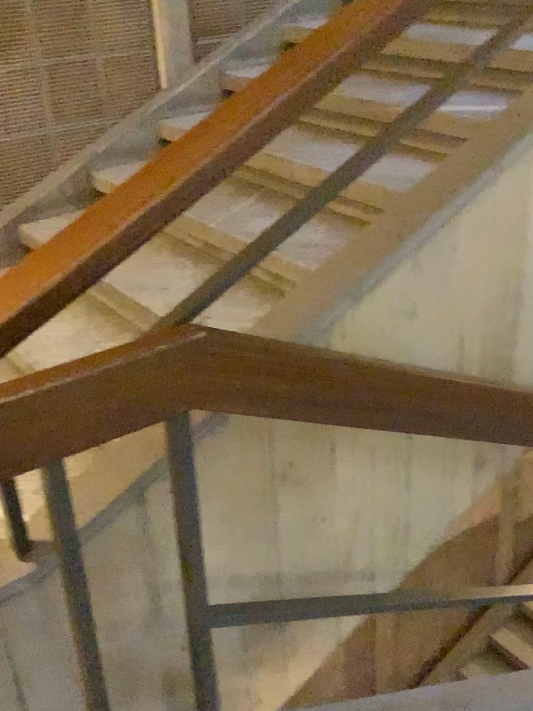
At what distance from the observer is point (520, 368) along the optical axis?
6.58 ft

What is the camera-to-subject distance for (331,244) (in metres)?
2.62

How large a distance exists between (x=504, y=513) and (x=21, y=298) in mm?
1307

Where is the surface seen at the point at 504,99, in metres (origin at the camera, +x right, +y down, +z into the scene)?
(0.71, -0.77, 2.65)

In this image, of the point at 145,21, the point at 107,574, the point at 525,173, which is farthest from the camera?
the point at 145,21

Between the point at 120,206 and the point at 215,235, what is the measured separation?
5.34 feet

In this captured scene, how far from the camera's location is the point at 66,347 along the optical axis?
110 inches

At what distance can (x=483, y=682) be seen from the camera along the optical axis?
2083 mm

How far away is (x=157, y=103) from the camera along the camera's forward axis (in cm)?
350

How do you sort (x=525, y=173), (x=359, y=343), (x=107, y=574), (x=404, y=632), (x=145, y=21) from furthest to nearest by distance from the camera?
(x=145, y=21) > (x=404, y=632) > (x=525, y=173) > (x=359, y=343) > (x=107, y=574)

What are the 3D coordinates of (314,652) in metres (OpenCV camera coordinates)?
(0.11, 0.67, 1.96)

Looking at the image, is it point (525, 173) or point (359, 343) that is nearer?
point (359, 343)

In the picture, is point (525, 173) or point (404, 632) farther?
point (404, 632)

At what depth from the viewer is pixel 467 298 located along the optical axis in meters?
1.82

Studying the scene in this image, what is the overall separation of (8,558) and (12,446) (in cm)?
43

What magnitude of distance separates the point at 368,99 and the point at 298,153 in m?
0.35

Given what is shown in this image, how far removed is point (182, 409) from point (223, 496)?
1.34 ft

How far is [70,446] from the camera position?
118 centimetres

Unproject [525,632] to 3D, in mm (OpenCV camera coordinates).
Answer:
(706, 757, 2366)

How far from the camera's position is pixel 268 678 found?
187cm

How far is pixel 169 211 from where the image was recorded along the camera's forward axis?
4.49 feet

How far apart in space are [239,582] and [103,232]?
76cm
